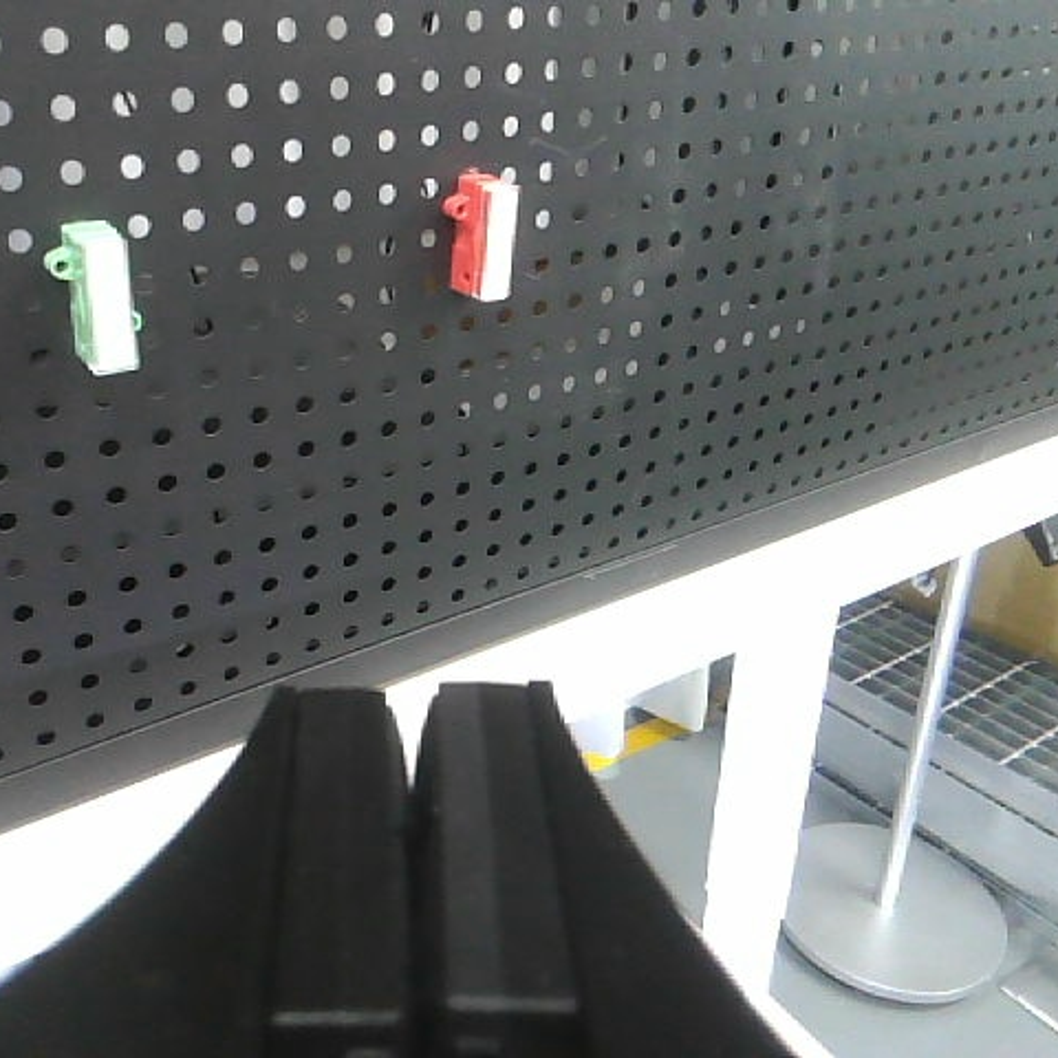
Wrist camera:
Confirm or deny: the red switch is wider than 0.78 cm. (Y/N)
Y
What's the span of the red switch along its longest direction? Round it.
4 cm
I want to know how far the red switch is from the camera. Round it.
34 cm
